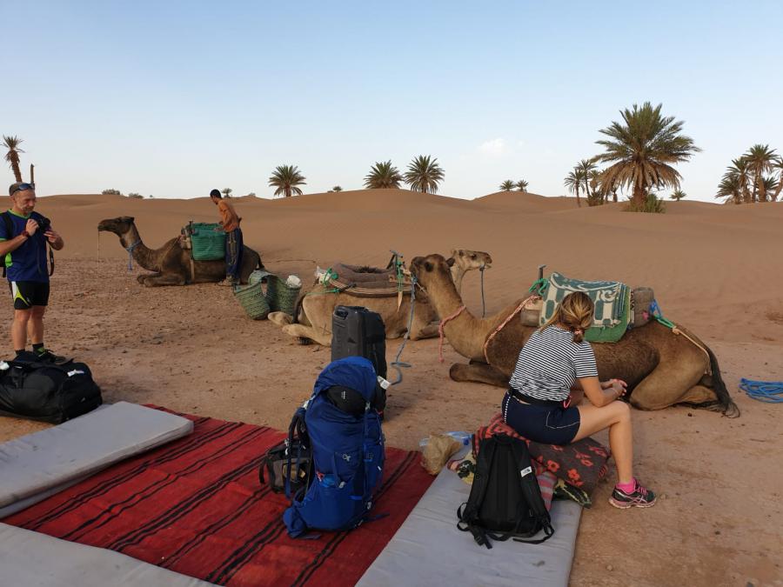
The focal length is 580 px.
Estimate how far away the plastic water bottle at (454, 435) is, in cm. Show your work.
Edge pixels: (420, 440), (472, 438)
True size ≈ 39.3 cm
Apparent size = √((472 − 420)² + (440 − 438)²) = 52 px
Distance = focal length × true size ÷ apparent size = 580 × 39.3 ÷ 52 = 438.3 cm
